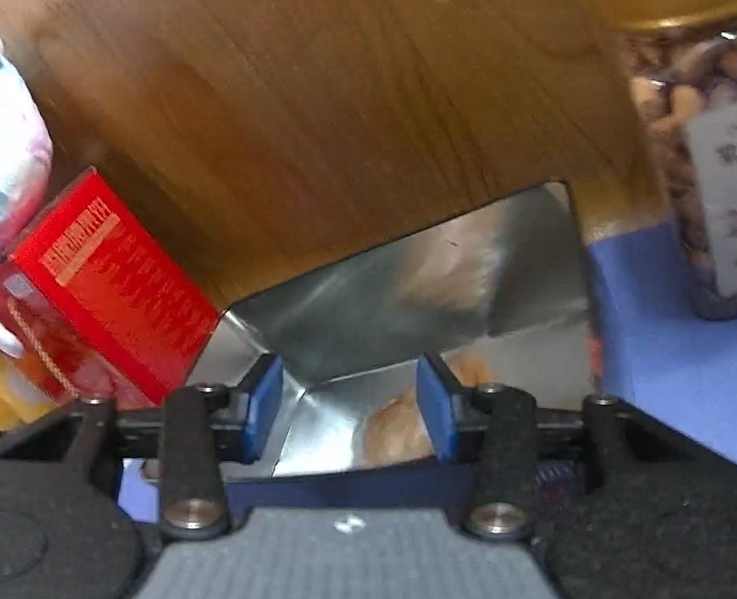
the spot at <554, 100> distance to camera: 10.6 in.
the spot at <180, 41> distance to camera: 11.3 in.
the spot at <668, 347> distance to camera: 7.7 in.
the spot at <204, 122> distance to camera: 13.2 in.
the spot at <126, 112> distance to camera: 13.4 in.
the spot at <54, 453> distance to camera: 2.9 in.
